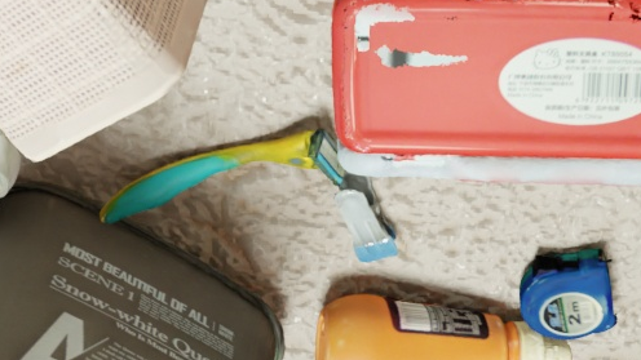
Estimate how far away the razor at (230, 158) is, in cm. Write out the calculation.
Opposite edges: (100, 211), (341, 169)
Physical size across the view ≈ 12.7 cm
Size in pixels = √((341 - 100)² + (211 - 169)²) = 245 px
Focal length ≈ 1190 px
Depth = focal length × physical size / size in pixels = 1190 × 12.7 / 245 = 61.7 cm
